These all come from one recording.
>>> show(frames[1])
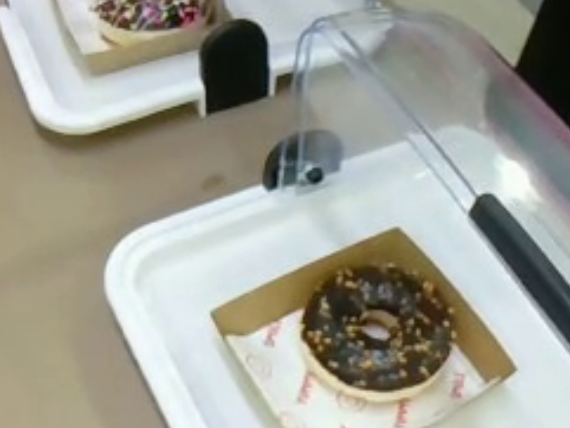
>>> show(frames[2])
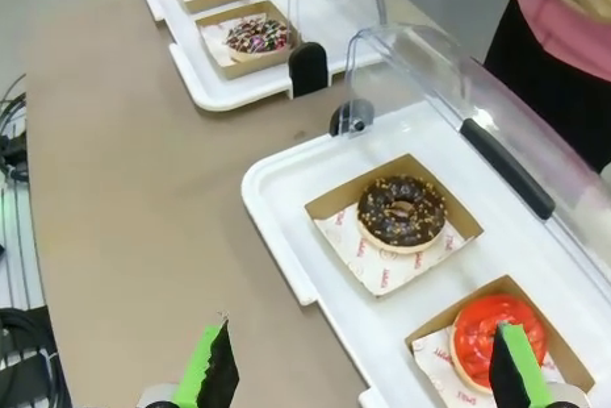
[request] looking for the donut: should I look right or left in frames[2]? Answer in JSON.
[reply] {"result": "right"}
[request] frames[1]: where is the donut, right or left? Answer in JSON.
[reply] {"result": "right"}
